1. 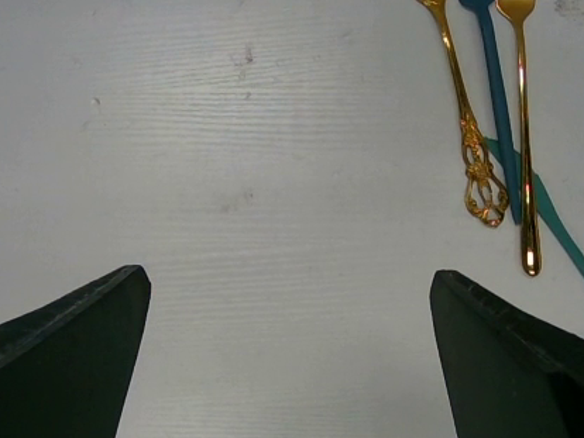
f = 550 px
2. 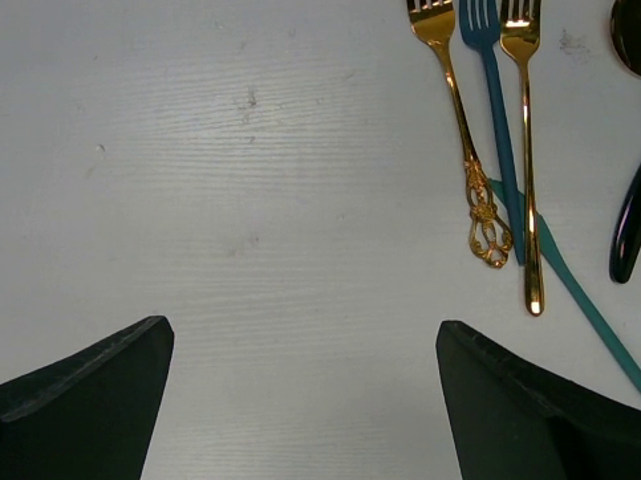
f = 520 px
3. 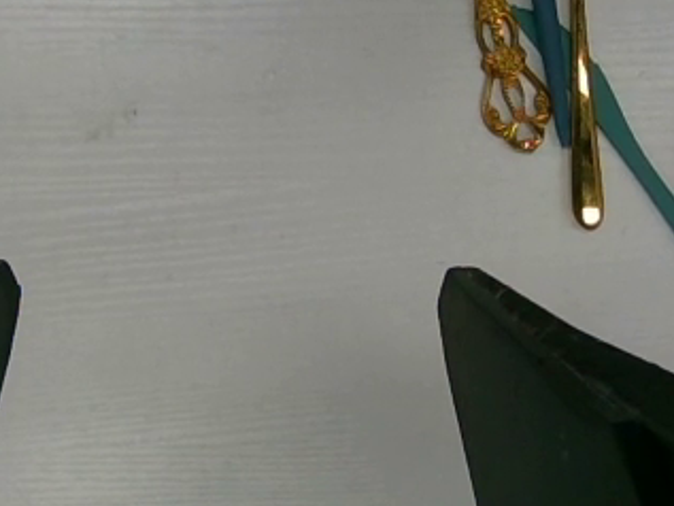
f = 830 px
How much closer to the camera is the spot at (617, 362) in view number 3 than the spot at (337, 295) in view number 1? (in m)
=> 0.227 m
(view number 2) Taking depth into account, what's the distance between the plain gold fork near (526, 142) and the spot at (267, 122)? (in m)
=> about 0.154 m
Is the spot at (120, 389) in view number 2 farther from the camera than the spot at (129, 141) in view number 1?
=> no
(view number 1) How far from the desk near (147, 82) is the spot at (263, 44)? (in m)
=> about 0.073 m
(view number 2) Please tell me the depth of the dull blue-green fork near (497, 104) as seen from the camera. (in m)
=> about 0.310 m
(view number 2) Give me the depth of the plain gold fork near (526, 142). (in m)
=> about 0.310 m
